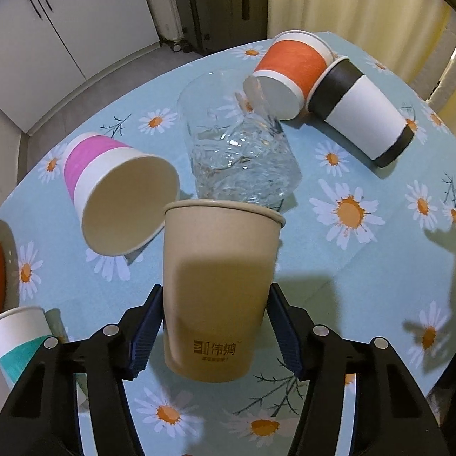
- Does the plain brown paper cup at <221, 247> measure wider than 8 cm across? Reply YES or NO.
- NO
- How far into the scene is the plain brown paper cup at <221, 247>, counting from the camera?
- Its depth is about 9.1 cm.
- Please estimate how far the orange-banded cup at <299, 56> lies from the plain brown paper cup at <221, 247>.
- I get 18.4 cm.
